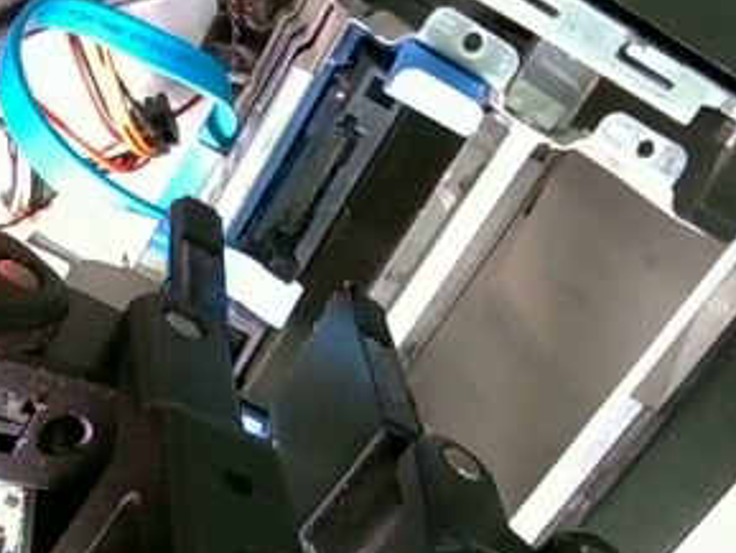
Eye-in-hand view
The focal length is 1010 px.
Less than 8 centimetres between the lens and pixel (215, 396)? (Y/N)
N
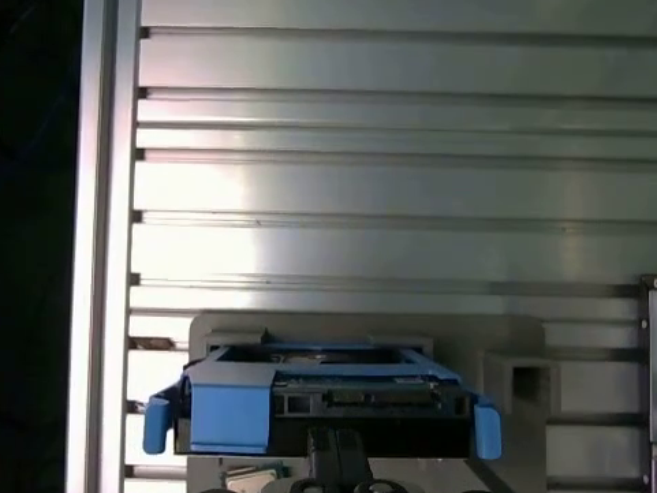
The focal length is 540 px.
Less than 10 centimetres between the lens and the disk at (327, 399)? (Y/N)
N
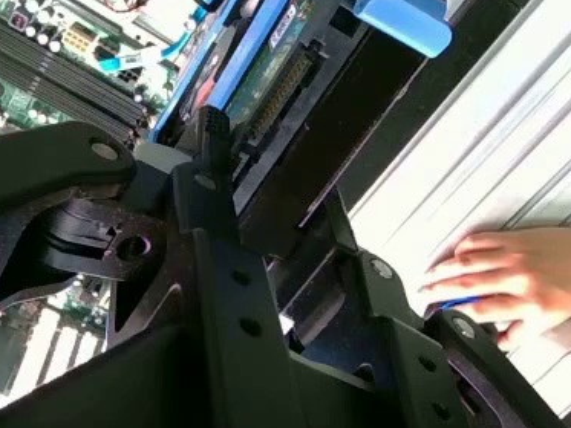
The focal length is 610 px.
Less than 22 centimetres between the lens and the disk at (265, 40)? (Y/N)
Y
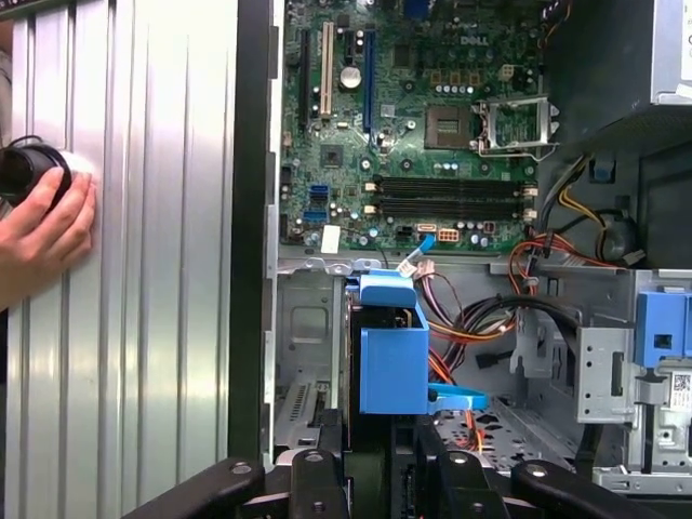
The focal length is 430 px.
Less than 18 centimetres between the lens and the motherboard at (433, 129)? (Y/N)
N
